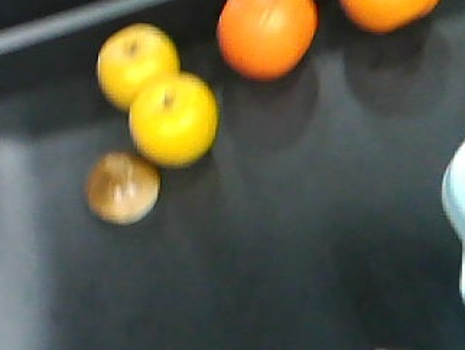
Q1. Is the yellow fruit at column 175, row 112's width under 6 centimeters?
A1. No

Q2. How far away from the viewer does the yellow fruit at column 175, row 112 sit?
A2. 62.3 centimeters

